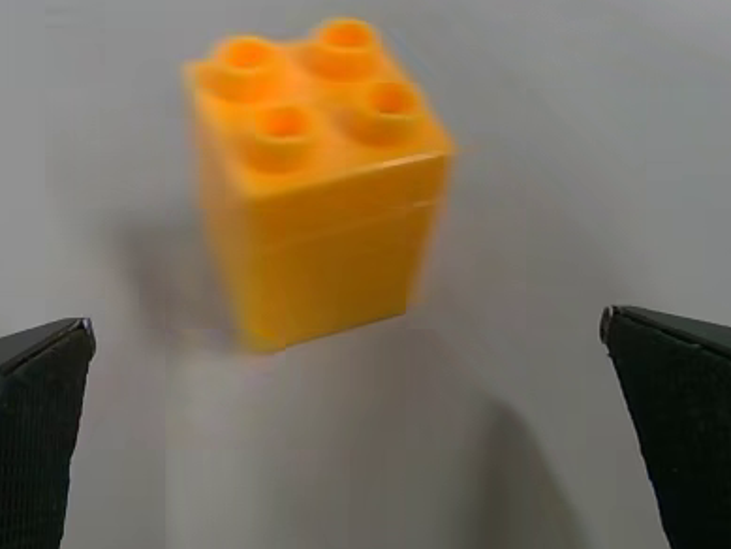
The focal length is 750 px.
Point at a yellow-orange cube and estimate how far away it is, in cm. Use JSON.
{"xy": [326, 153], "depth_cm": 10.8}
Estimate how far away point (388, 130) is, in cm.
10.7
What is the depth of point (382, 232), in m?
0.115
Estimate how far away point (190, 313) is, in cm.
13.5
